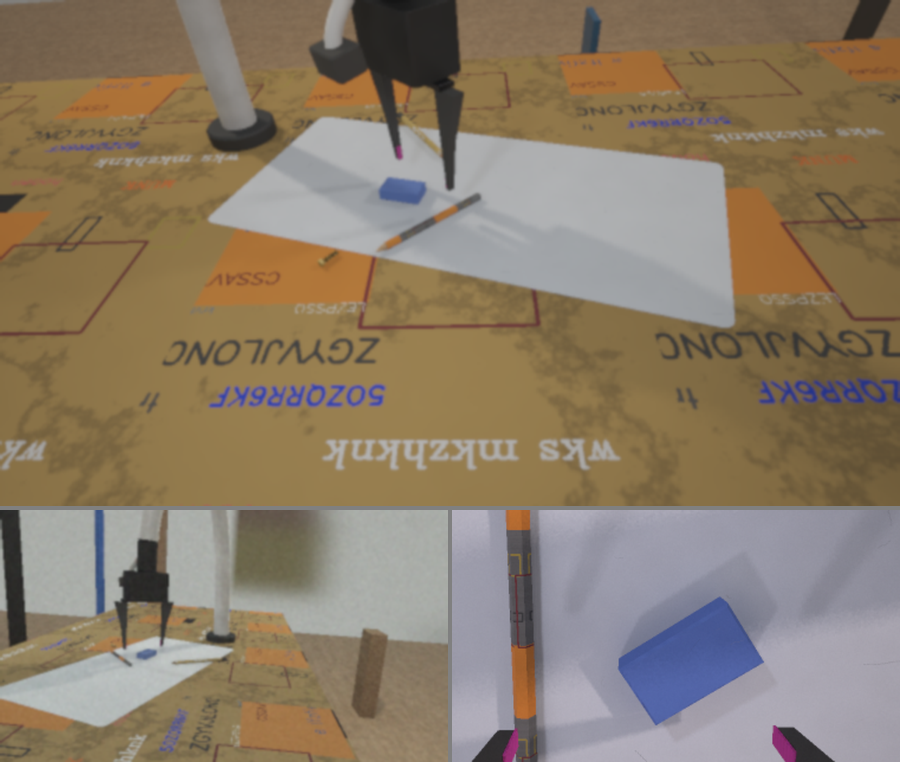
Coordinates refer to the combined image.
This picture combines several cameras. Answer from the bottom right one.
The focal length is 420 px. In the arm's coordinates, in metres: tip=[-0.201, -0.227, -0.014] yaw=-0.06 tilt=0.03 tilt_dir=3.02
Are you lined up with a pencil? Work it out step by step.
Pencil: at (522, 625)
Where the gripper would land: (642, 699)
Gap right in the image: about -0.045 m
Gap up in the image: about 0.033 m
Image right, in the arm's axes = (cos(yaw), sin(yaw)) = (cos(-0.06), sin(-0.06)) = (0.998, -0.060)
Image up, in the arm's axes = (-sin(yaw), cos(yaw)) = (0.060, 0.998)
Move = gap right * image right + gap up * image up = -0.045 * (0.998, -0.060) + 0.033 * (0.060, 0.998) = (-0.043, 0.036) m
Target = tip + move = (-0.201, -0.227) + (-0.043, 0.036) = (-0.244, -0.191) m
Distance to move = sqrt((-0.043)^2 + 0.036^2) = 0.056 m
Lined up (within 0.02 m)? 0.056 >= 0.02, so no
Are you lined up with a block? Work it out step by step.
Block: at (689, 660)
Where the gripper would land: (642, 699)
Gap right in the image: about 0.017 m
Gap up in the image: about 0.021 m
Image right, in the arm's axes = (cos(yaw), sin(yaw)) = (cos(-0.06), sin(-0.06)) = (0.998, -0.060)
Image up, in the arm's axes = (-sin(yaw), cos(yaw)) = (0.060, 0.998)
Move = gap right * image right + gap up * image up = 0.017 * (0.998, -0.060) + 0.021 * (0.060, 0.998) = (0.018, 0.020) m
Target = tip + move = (-0.201, -0.227) + (0.018, 0.020) = (-0.183, -0.207) m
Distance to move = sqrt(0.018^2 + 0.020^2) = 0.027 m
Lined up (within 0.02 m)? 0.027 >= 0.02, so no
